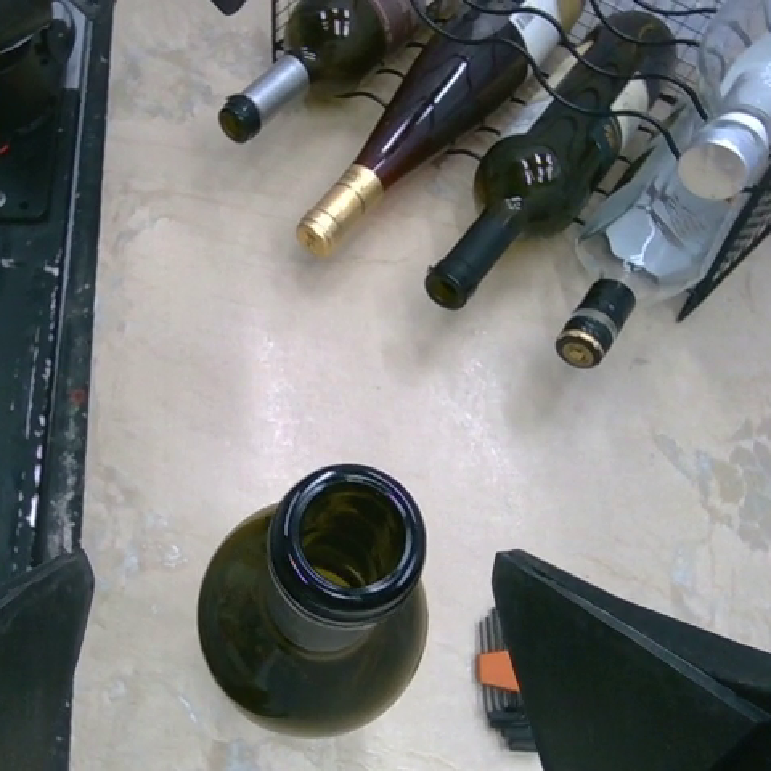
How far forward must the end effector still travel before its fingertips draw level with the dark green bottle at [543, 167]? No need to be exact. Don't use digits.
Thirty-four centimetres.
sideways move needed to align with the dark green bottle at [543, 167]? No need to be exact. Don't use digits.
Right: sixteen centimetres.
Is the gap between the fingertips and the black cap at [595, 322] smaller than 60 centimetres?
Yes.
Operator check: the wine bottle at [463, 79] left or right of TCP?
Right.
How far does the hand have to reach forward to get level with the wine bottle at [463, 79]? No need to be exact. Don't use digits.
Forty-two centimetres.
